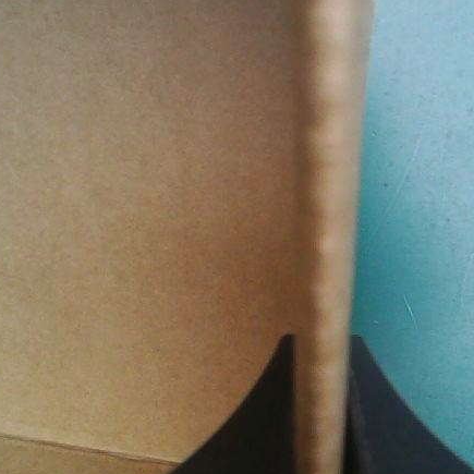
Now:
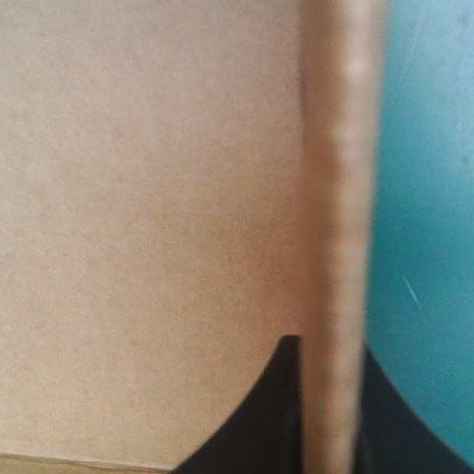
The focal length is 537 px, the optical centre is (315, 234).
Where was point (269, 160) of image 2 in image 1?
[322, 212]
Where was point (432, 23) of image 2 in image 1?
[428, 135]
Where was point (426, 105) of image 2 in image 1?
[423, 184]
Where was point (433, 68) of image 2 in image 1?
[428, 162]
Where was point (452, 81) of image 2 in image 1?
[440, 170]
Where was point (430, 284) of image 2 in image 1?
[424, 304]
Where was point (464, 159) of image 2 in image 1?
[447, 220]
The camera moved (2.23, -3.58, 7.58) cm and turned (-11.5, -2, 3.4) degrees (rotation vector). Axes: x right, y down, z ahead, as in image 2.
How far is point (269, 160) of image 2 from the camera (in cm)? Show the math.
Same point in image 1: (322, 212)
Lens distortion: small
With the camera's turn undone = (322, 212) rotated by (11.5, 2, -3.4) degrees = (337, 101)
Parallax in x = 337 − 269 = 68 px
Pixels from centre = 337 − 315 = 22 px
Depth = (focal length × move right − pixels from centre × move ahead) / parallax = (537 × 2.23 − 22 × 7.58) / 68 = (1197.51 − 166.76) / 68 = 1030.75 / 68 = 15.2 cm
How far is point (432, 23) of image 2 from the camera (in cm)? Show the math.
Same point in image 1: (428, 135)
Lens distortion: small
With the camera's turn undone = (428, 135) rotated by (11.5, 2, -3.4) degrees = (446, 9)
Parallax in x = 446 − 432 = 14 px
Pixels from centre = 446 − 315 = 131 px
Depth = (focal length × move right − pixels from centre × move ahead) / parallax = (537 × 2.23 − 131 × 7.58) / 14 = (1197.51 − 992.98) / 14 = 204.53 / 14 = 14.6 cm
